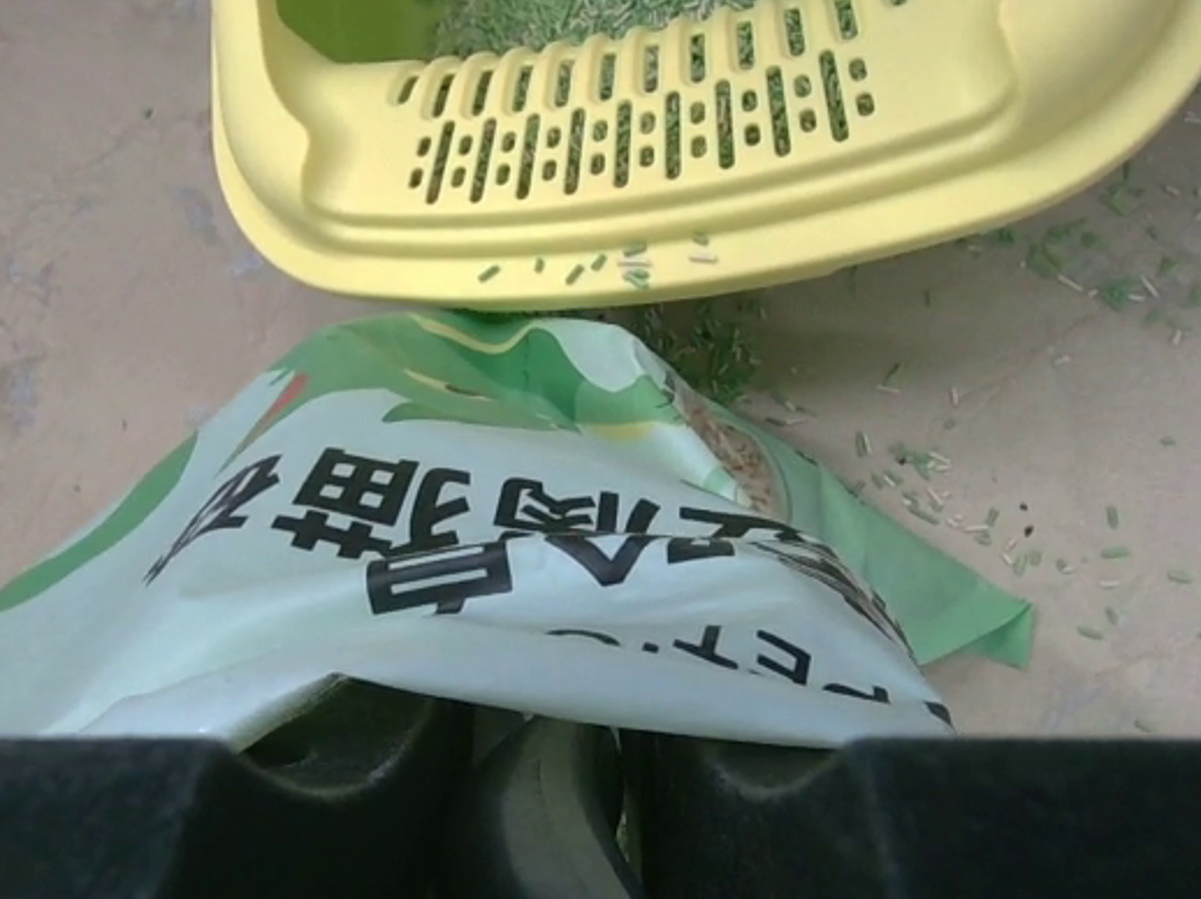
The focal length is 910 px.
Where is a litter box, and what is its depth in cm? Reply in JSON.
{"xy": [872, 114], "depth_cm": 20.5}
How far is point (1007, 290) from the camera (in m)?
0.28
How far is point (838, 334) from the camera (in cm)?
29.4
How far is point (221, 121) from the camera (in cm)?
27.8
